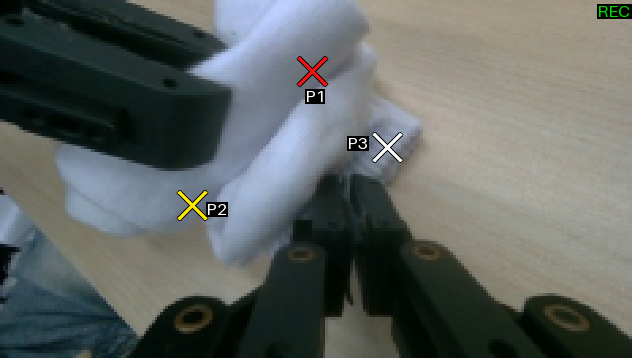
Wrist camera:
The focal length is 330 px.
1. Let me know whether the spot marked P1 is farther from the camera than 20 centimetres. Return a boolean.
false
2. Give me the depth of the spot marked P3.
11.0 centimetres
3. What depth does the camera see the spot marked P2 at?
9.6 centimetres
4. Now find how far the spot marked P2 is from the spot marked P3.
6.5 centimetres
